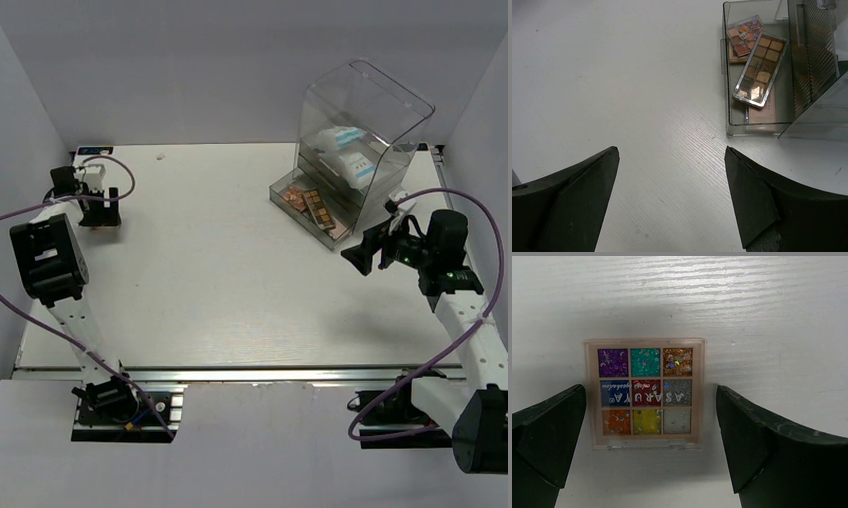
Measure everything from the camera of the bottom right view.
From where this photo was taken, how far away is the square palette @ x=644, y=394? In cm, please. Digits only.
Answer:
14.8
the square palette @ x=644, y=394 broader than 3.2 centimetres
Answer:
Yep.
